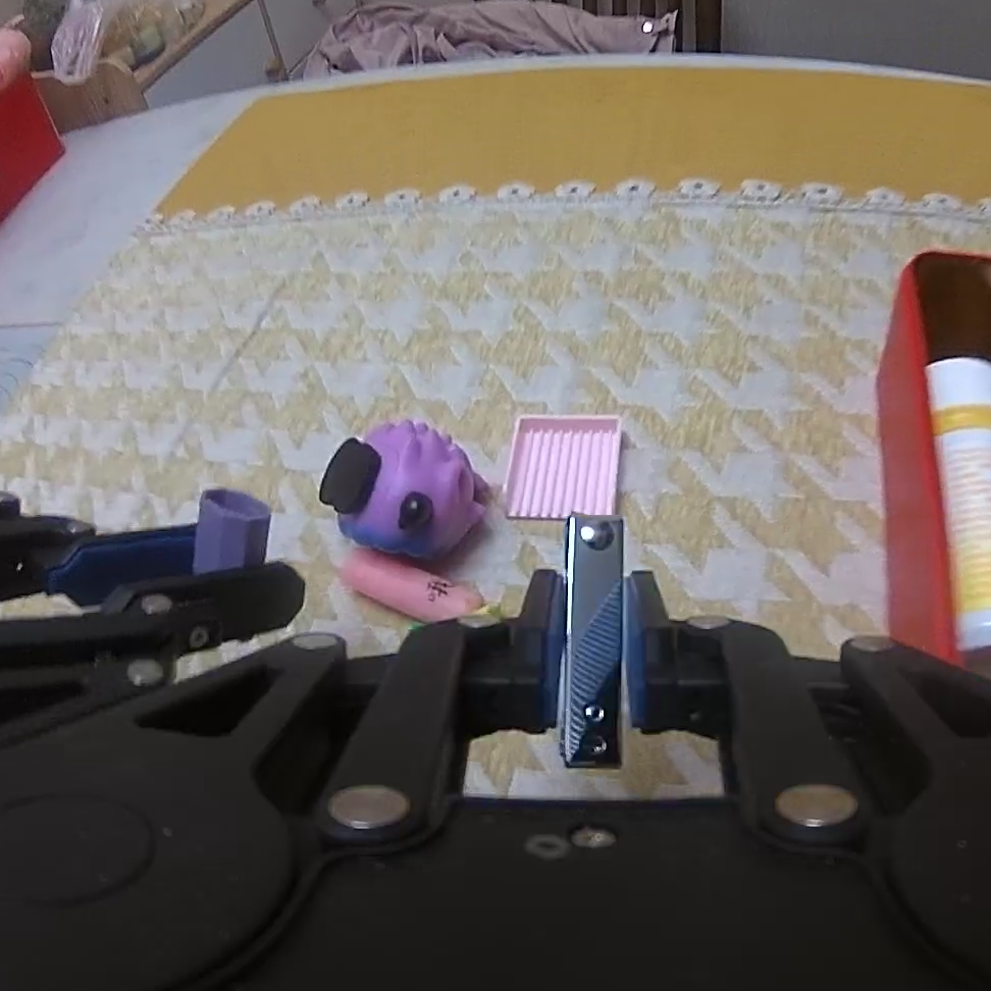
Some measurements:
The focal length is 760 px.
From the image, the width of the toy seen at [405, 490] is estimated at 2 inches.
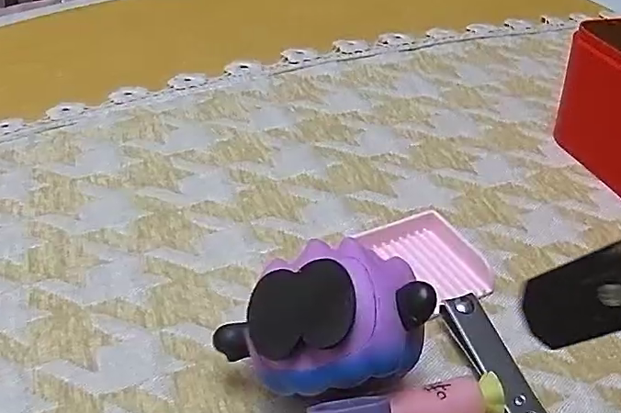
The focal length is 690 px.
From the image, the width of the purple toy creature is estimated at 2 inches.
